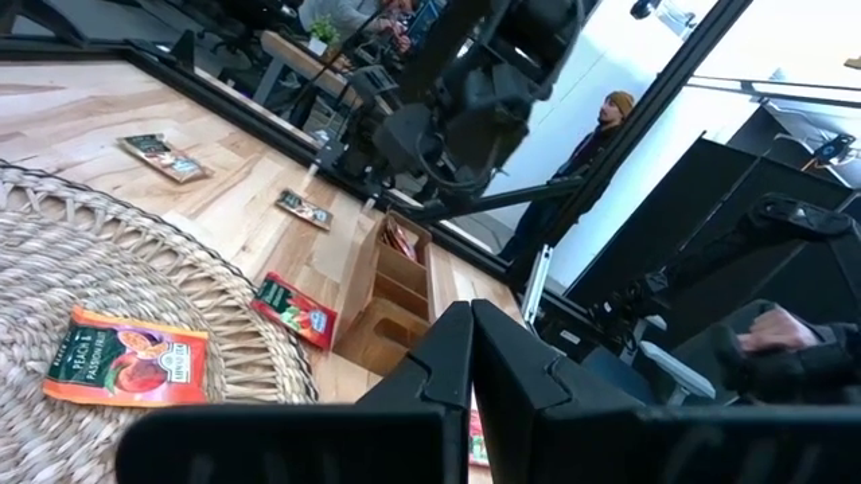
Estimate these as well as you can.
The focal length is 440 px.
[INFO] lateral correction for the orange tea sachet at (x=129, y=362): left
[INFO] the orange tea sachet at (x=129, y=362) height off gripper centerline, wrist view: down: 8.9 cm
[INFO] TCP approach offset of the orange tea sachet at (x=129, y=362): 10.8 cm
